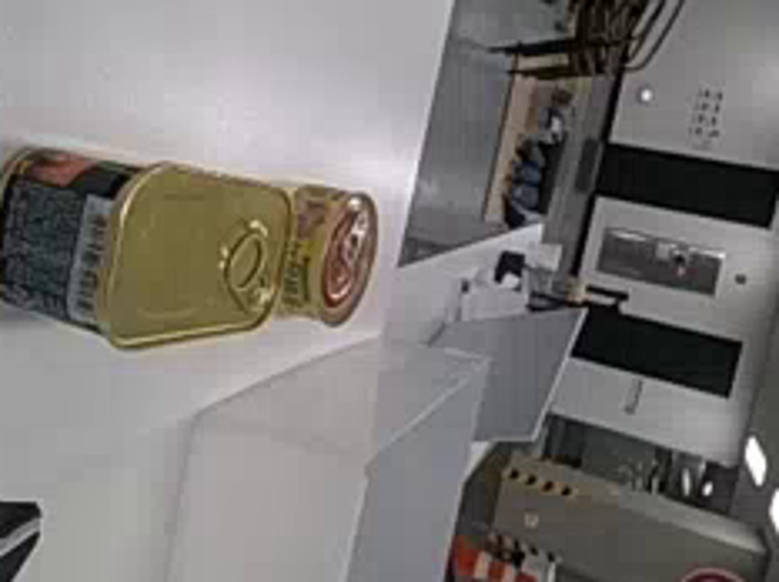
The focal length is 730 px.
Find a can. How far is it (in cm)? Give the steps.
Pixel: (132, 249)
Edge pixels: (119, 346), (151, 169)
Apparent span = √((151 − 119)² + (346 − 169)²) = 180 px
Actual span ≈ 5.8 cm
Depth = focal length × actual span / apparent span = 730 × 5.8 / 180 = 23.5 cm
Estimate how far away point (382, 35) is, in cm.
49.9
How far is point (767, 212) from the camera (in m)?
8.306
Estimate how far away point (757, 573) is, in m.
7.214
